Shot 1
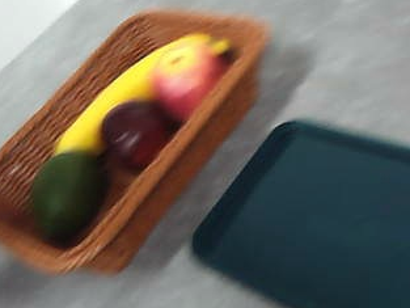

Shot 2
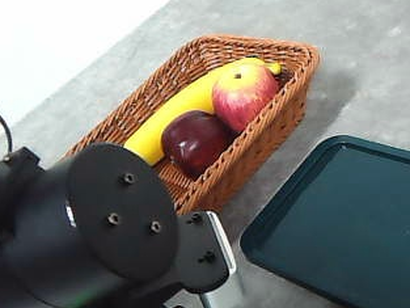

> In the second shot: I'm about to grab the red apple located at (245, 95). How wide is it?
Around 0.072 metres, I'd say.
